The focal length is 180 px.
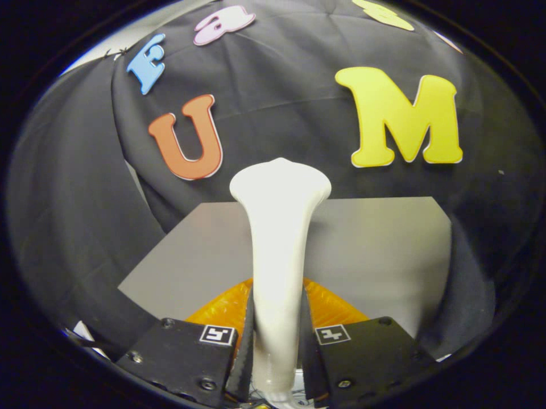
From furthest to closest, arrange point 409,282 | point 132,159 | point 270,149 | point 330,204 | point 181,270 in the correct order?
1. point 132,159
2. point 270,149
3. point 330,204
4. point 181,270
5. point 409,282

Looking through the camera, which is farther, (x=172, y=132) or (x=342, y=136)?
(x=172, y=132)

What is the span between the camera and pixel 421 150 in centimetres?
35.2

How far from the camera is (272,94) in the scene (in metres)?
0.376

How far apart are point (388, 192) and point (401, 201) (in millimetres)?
198

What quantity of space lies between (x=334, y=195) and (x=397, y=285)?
1.254ft

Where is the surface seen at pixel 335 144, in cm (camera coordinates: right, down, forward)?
(15.6, -17.5, 42.2)

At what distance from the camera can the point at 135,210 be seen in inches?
22.70

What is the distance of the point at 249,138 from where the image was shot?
453 millimetres

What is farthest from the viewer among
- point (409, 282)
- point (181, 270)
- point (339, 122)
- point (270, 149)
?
point (270, 149)

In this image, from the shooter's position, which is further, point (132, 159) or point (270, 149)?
point (132, 159)

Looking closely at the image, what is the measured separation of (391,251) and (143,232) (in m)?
0.802

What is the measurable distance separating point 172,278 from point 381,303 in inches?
10.29

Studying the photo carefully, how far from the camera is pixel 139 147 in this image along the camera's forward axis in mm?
508

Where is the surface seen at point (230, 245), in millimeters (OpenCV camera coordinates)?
(-64, 70, 264)

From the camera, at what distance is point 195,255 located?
0.253 m

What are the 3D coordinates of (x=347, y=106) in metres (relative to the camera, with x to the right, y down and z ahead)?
(0.181, -0.279, 0.361)

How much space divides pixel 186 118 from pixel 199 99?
79 millimetres

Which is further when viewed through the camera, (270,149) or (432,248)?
(270,149)

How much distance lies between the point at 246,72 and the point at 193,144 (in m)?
0.287

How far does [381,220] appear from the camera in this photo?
0.812 ft

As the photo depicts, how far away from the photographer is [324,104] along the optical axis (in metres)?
0.371

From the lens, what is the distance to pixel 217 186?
21.74 inches
